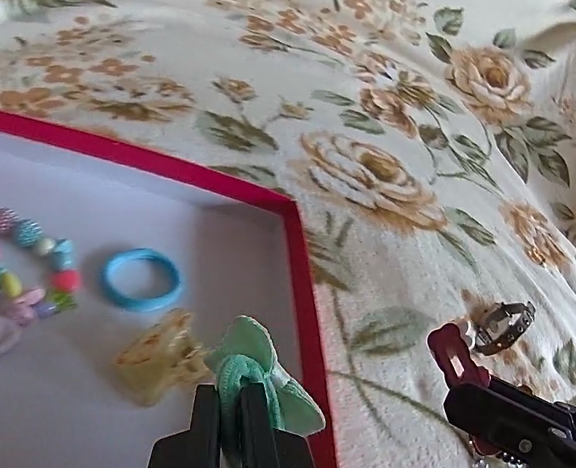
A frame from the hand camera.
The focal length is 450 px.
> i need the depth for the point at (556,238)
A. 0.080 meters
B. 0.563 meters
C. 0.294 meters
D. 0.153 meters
B.
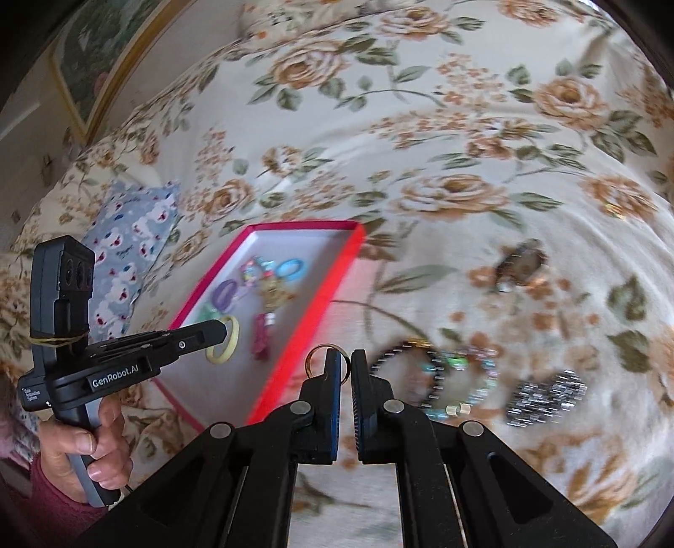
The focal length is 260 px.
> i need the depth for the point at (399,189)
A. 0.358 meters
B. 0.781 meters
A.
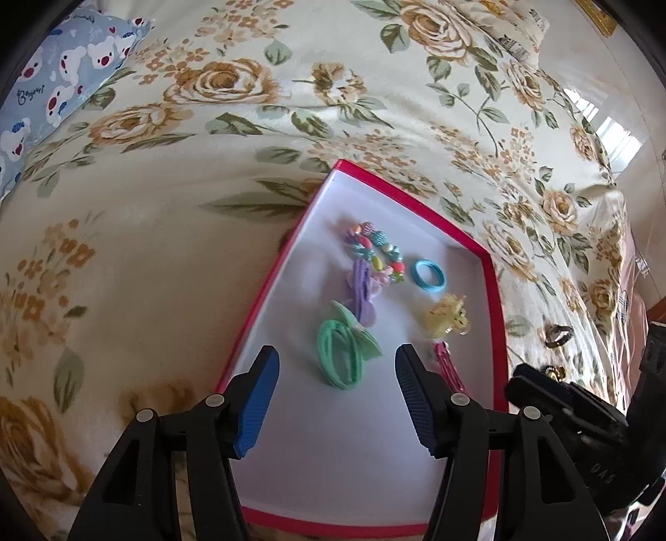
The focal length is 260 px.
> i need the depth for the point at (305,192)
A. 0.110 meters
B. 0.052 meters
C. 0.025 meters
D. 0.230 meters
D.
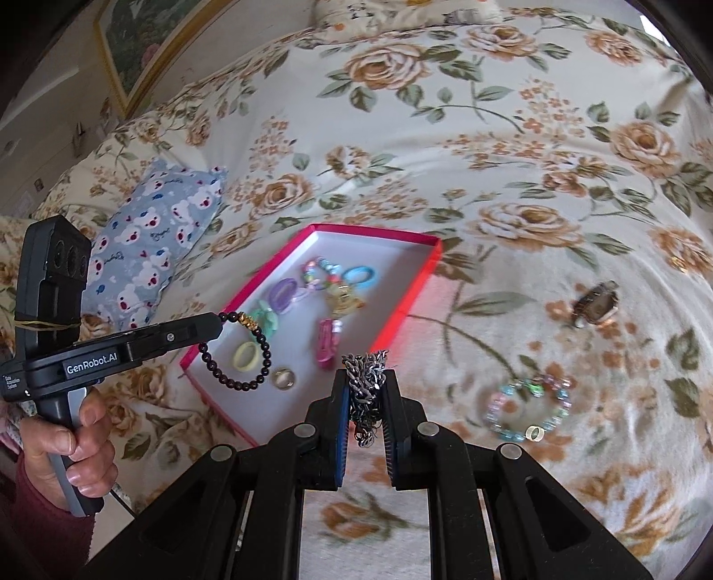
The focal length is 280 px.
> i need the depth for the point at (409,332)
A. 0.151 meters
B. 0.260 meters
B.
